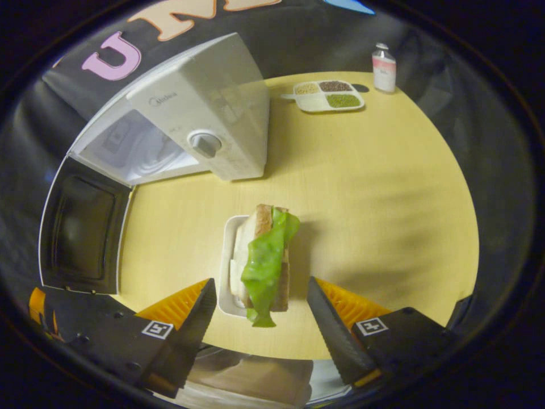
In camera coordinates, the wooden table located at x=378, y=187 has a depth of 0.243 meters.
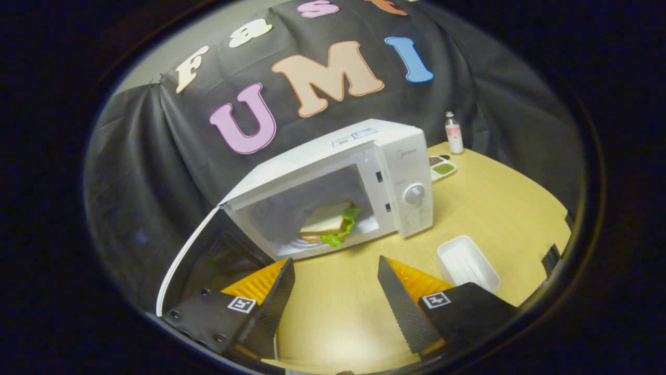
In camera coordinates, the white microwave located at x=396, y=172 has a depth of 0.246 meters.
